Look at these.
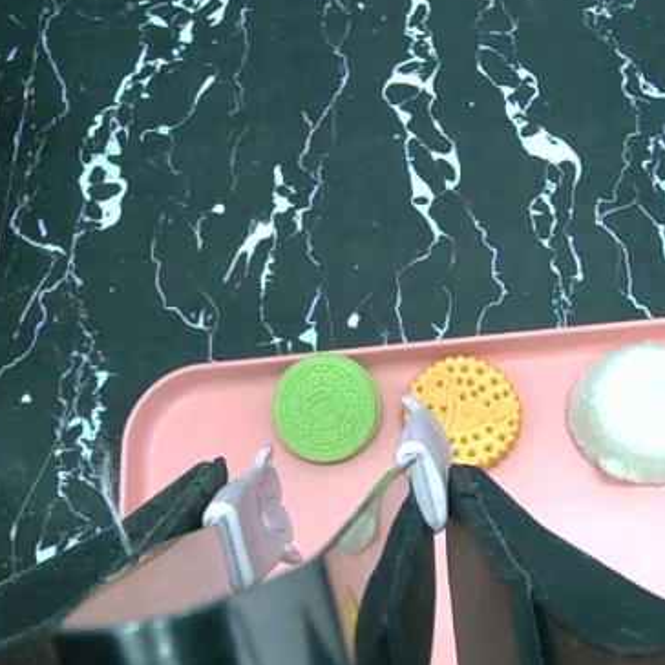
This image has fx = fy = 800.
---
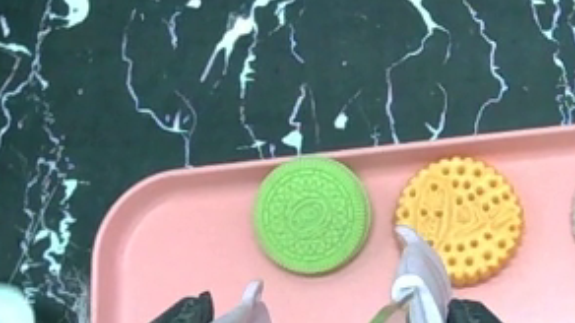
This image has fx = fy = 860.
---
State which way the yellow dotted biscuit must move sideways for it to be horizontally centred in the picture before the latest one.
left
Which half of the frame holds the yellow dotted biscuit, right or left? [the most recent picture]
right
